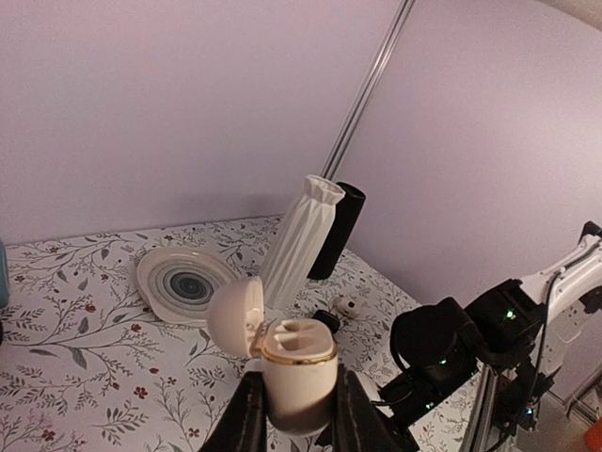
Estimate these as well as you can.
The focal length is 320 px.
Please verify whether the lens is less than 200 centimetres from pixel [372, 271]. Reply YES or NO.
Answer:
YES
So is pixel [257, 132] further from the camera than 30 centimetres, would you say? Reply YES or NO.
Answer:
YES
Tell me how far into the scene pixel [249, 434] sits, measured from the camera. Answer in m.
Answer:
0.061 metres
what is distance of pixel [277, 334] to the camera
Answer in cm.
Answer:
8.9 centimetres
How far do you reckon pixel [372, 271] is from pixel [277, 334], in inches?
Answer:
32.3 inches
